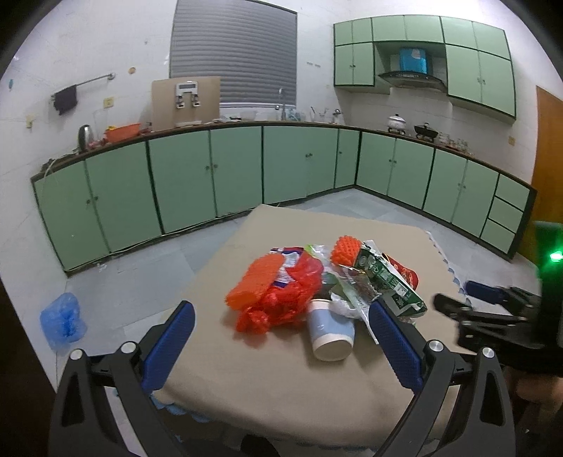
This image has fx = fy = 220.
What's the depth to the point at [340, 76]?
approximately 2.16 m
Going by depth from the camera, is the point at [454, 164] the nearer one relative to the point at [175, 113]? Answer yes or no.
no
the point at [172, 258] further than 0.51 m from cam
Answer yes or no.
yes
Estimate how far from the lens the point at [126, 156] is.
approximately 1.01 m
Find the depth of the point at [362, 71].
approximately 1.89 m
